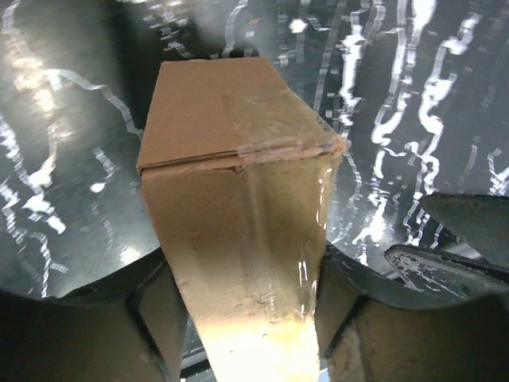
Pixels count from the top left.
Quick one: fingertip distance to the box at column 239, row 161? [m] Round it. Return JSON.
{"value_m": 0.08}

